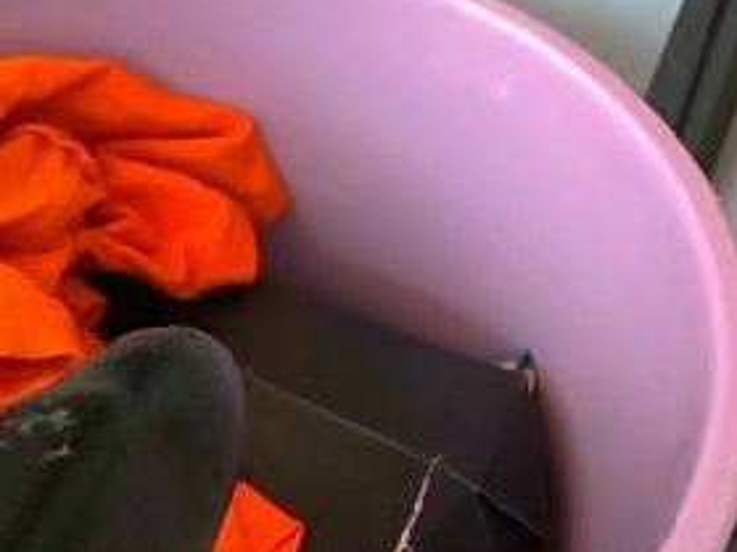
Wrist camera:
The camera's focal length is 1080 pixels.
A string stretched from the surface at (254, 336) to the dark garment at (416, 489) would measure 4 in.
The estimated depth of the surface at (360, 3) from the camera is 16 in.
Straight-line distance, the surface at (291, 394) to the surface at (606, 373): 5 in.
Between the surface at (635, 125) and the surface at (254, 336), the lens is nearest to the surface at (635, 125).
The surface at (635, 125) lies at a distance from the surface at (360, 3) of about 5 in.
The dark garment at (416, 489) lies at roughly 14 in from the camera.
